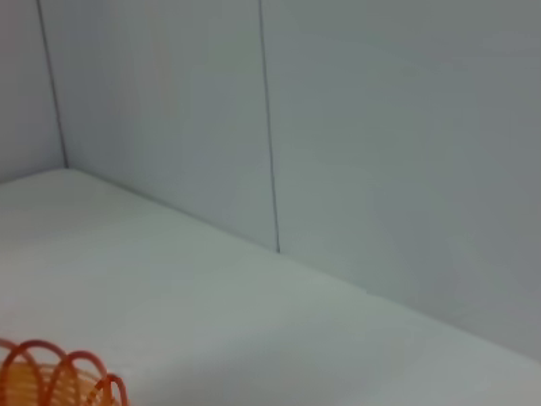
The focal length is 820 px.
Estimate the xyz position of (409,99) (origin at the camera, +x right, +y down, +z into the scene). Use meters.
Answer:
(0.089, -0.067, 0.523)

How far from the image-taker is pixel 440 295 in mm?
555

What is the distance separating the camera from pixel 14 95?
2.929 ft

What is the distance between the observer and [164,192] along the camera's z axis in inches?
31.70

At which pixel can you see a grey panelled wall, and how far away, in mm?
(415, 61), 509 mm

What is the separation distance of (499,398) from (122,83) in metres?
0.486

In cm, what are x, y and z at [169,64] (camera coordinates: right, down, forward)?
(-9.0, -12.4, 72.9)

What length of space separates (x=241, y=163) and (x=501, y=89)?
0.897 ft

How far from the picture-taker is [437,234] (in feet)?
1.769

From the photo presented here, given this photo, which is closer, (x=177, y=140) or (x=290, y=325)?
(x=290, y=325)

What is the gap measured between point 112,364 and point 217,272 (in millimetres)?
140

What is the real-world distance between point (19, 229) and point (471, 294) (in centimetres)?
44.7

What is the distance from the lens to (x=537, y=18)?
43.6 cm

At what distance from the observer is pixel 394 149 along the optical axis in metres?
0.546

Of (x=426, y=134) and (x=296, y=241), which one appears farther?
(x=296, y=241)

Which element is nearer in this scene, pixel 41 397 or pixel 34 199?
pixel 41 397

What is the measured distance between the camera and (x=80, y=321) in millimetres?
606

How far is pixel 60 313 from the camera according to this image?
0.620m
